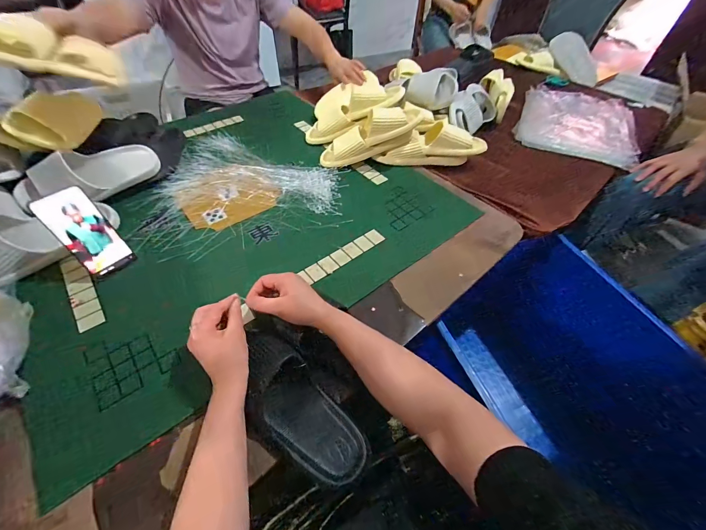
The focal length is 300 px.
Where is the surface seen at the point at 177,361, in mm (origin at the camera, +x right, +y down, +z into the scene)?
(-278, 154, 484)

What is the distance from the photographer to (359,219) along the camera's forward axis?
686 mm

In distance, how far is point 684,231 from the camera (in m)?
1.42

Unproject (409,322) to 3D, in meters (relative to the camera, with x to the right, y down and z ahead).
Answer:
(0.099, 0.100, 0.532)

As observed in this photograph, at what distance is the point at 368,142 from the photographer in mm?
758

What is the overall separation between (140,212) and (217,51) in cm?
79.6

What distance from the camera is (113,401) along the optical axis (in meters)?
0.44

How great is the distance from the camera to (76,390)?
0.45 m

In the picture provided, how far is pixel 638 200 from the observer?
32.61 inches

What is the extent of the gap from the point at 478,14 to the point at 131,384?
2239 mm

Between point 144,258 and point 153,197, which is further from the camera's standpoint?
point 153,197

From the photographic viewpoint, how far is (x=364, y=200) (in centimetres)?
72.3

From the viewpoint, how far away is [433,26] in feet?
5.63

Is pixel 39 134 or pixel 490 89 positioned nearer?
pixel 39 134

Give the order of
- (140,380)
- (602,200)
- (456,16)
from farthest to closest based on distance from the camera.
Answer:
(456,16) > (602,200) > (140,380)

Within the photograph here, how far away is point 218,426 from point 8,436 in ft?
0.99

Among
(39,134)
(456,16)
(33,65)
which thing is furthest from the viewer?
(456,16)

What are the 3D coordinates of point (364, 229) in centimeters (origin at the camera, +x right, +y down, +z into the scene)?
(2.5, -7.7, 66.7)

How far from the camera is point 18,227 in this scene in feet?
1.81

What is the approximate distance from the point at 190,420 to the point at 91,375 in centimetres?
17.0

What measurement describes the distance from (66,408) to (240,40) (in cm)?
126.6

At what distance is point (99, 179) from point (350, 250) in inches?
22.06

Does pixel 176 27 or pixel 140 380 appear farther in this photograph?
pixel 176 27
